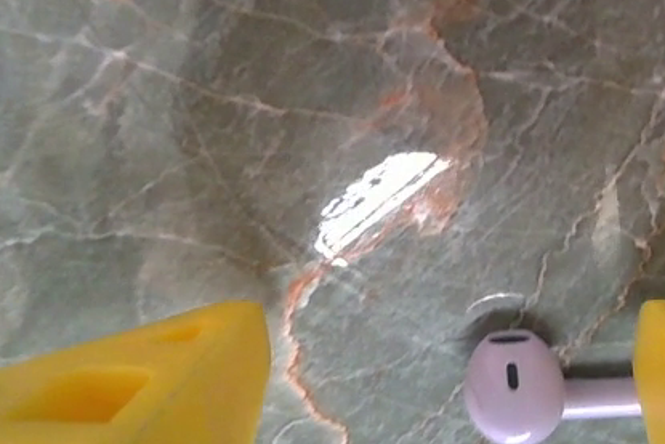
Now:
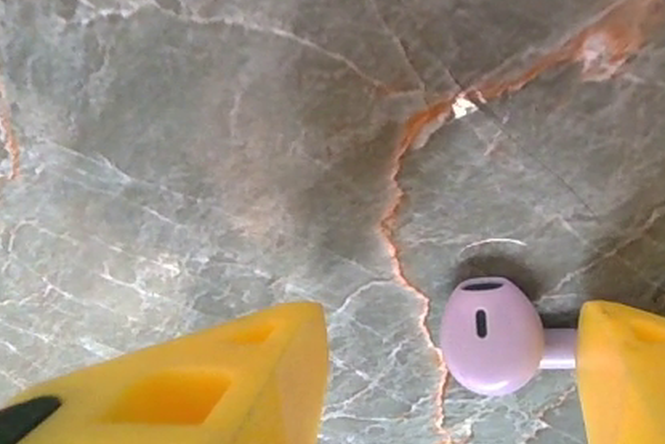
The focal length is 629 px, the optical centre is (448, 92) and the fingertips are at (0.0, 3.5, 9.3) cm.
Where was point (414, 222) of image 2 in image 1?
[315, 366]
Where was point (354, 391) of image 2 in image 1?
out of view
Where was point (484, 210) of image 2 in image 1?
[371, 347]
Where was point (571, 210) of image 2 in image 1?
[442, 336]
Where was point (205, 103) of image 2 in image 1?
[113, 300]
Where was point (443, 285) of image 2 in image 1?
[355, 413]
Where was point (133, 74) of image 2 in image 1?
[44, 286]
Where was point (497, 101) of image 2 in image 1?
[357, 262]
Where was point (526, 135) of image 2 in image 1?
[388, 284]
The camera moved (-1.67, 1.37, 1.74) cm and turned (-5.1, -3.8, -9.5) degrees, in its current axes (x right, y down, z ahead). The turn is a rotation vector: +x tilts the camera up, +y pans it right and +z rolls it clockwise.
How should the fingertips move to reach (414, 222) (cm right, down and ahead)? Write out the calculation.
In image 1: (315, 366)
Lens distortion: small
Without the rotation = (315, 366) rotated by (5.1, 3.8, 9.5) degrees = (325, 278)
Parallax in x = 325 − 414 = -89 px
Pixels from centre = 325 − 448 = -123 px
Depth = (focal length × move right − pixels from centre × move ahead) / parallax = (629 × (-1.67) − (-123) × 1.74) / (-89) = (-1050.43 − (-214.02)) / (-89) = -836.41 / (-89) = 9.4 cm
Right of the camera = (x − centre x) × depth / focal length = (414 − 448) × 9.4 / 629 = -0.5 cm
Down from the camera = (y − centre y) × depth / focal length = (222 − 92) × 9.4 / 629 = 1.9 cm
Offset = (right, down, depth) − fingertips = (-0.5, 1.9, 9.4) − (0.0, 3.5, 9.3) = (-0.5, -1.6, 0.1) cm
Would closing now pinch that exact spot? maybe
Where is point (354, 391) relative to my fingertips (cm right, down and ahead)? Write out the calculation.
In image 1: out of view, so can't triangulate
Depth ≈ 11.8 cm
Right of the camera = (x − centre x) × depth / focal length = (354 − 448) × 11.8 / 629 = -1.8 cm
Down from the camera = (y − centre y) × depth / focal length = (391 − 92) × 11.8 / 629 = 5.6 cm
Offset = (right, down, depth) − fingertips = (-1.8, 5.6, 11.8) − (0.0, 3.5, 9.3) = (-1.8, 2.1, 2.5) cm
Would closing now pinch that exact spot? no
